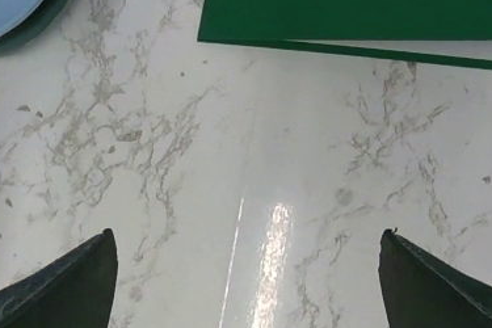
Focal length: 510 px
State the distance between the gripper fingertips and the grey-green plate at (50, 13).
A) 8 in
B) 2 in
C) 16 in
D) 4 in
C)
